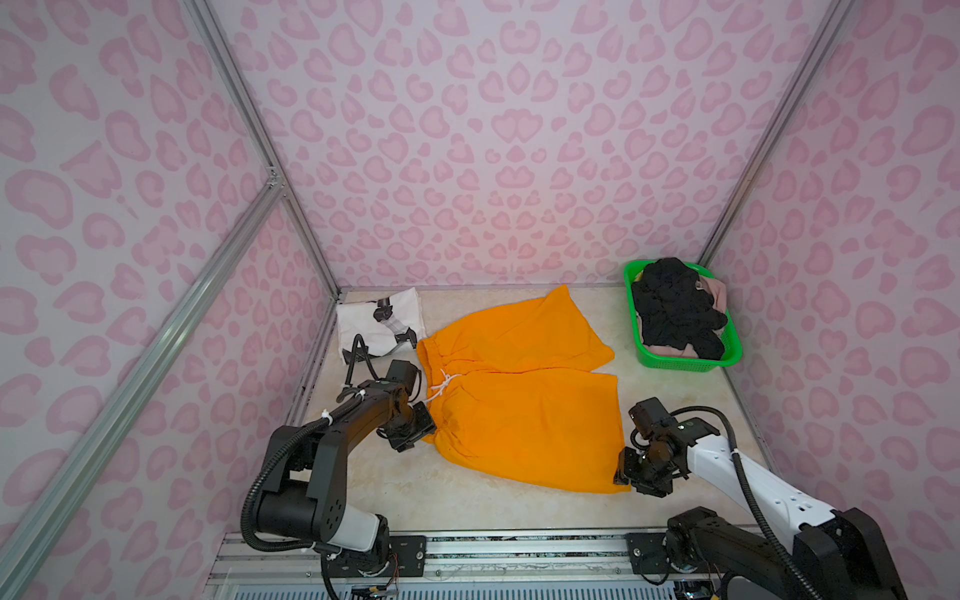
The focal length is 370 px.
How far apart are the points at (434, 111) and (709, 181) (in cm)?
72.2
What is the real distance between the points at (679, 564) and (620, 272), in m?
0.803
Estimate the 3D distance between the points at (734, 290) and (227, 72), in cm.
132.9
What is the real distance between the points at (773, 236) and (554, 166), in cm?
56.3
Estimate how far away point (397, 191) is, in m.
1.007
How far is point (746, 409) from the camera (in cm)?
100.3
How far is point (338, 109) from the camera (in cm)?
85.6
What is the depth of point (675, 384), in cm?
101.0
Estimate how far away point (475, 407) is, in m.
0.932
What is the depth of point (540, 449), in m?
0.898
